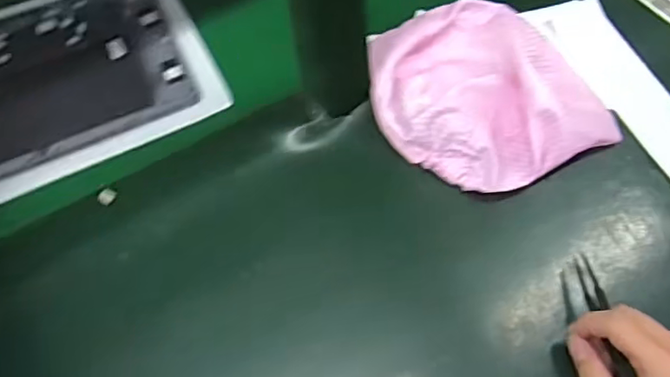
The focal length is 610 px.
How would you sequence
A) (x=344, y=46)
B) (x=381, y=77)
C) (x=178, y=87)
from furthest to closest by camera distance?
1. (x=178, y=87)
2. (x=381, y=77)
3. (x=344, y=46)

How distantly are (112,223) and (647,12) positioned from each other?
1.720 ft

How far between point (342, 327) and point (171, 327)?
118 mm

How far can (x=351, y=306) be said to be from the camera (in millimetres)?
465

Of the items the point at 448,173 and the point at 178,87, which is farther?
the point at 178,87

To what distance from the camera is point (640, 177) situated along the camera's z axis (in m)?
0.481

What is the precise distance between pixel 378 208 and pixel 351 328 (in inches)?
3.69

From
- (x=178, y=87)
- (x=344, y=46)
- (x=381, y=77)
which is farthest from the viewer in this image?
(x=178, y=87)

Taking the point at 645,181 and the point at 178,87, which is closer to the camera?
the point at 645,181

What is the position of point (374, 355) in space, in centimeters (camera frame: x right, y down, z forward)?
(3.1, 11.8, 45.1)

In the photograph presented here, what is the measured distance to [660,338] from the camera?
0.370 m

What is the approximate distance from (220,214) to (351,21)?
17.8 centimetres

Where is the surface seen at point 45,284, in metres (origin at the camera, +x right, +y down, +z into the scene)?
(-0.201, 0.065, 0.486)

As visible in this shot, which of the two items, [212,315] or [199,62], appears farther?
[199,62]

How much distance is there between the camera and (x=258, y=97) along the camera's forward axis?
0.547m

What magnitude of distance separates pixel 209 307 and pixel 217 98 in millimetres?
186

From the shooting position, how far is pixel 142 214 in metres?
0.499

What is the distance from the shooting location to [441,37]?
542mm

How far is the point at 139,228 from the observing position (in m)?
0.496

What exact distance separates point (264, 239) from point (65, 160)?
17.8cm

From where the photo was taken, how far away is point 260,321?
466 millimetres

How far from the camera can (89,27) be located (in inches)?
23.81

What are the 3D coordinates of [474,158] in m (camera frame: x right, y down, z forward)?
(0.116, -0.025, 0.489)
